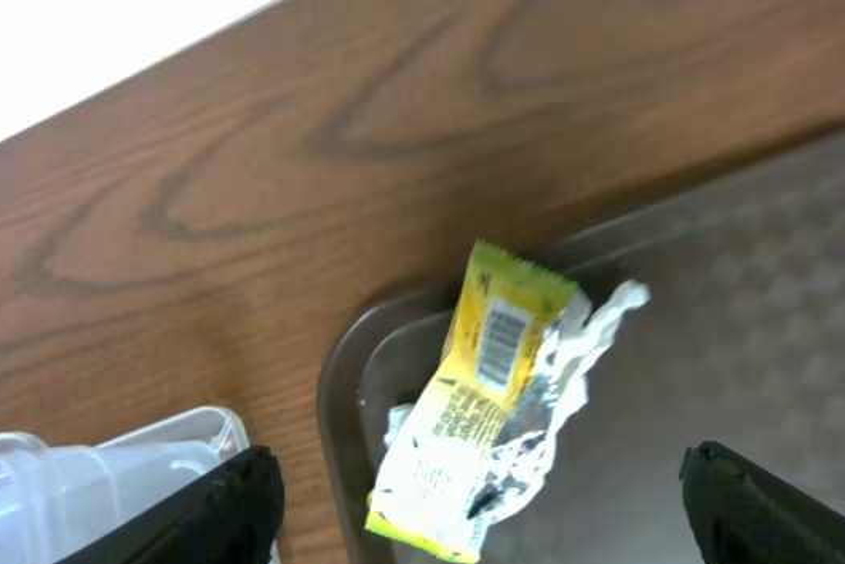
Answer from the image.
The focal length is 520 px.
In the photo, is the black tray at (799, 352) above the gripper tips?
yes

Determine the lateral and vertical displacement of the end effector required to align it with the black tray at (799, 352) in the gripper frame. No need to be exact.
0.13 m right, 0.05 m down

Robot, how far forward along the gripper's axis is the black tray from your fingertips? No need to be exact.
0.11 m

